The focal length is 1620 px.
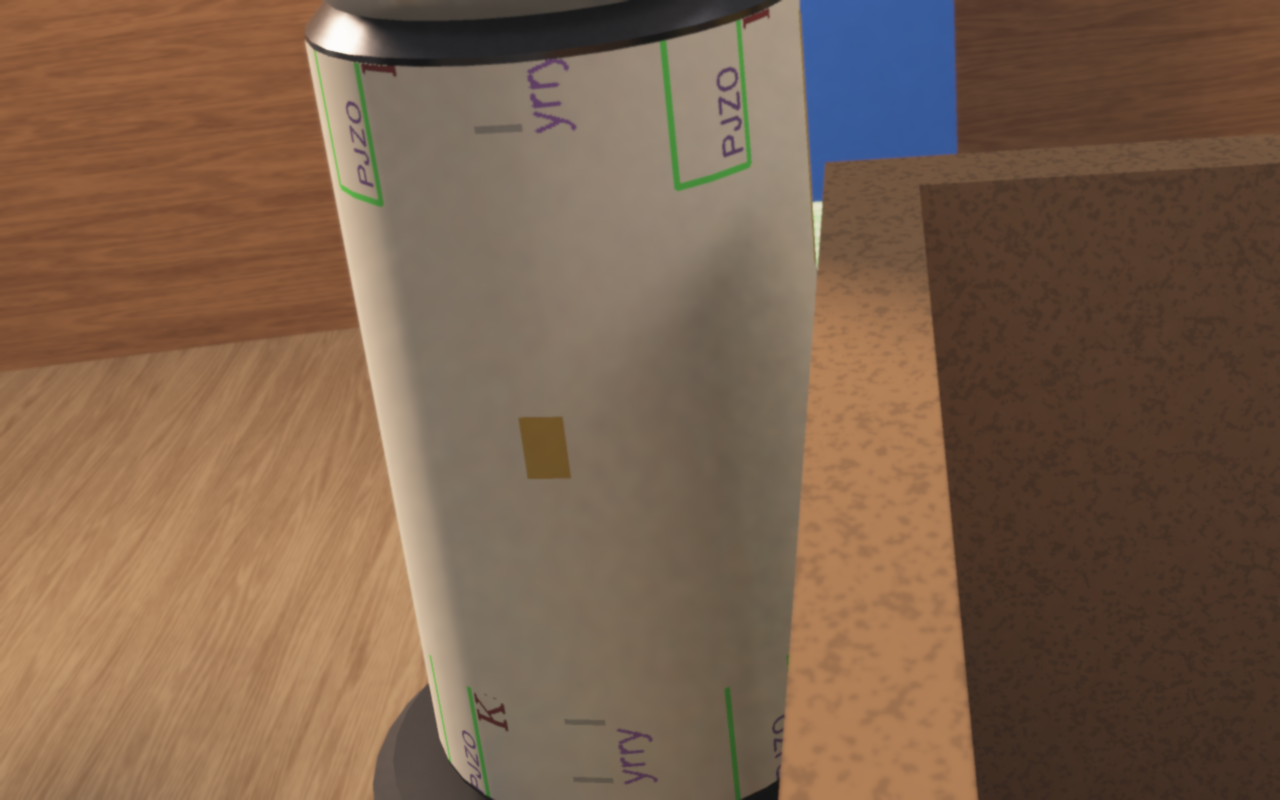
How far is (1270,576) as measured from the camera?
20.3 cm

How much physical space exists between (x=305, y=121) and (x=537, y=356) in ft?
8.038

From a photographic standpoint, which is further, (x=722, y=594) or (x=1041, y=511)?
(x=722, y=594)

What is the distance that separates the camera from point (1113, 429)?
0.197m

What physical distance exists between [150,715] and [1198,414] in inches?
66.68

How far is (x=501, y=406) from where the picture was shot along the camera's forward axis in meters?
0.209

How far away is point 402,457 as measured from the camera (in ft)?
0.743

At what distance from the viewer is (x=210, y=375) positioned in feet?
8.495

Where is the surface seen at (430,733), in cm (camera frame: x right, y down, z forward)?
(-3.5, 5.5, 27.0)

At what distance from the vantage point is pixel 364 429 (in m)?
2.345

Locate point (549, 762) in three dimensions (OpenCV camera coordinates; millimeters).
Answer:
(-13, 52, 234)

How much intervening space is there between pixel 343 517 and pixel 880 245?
1.987 meters

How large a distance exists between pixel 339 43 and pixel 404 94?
0.013 metres

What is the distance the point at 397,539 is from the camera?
203.9cm

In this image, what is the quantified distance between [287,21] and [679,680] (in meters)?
2.414

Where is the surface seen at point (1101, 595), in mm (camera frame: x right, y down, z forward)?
(59, 25, 208)

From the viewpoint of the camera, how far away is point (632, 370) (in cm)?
20.6

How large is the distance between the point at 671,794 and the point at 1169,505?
8.2 cm

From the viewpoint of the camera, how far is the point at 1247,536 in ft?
0.661
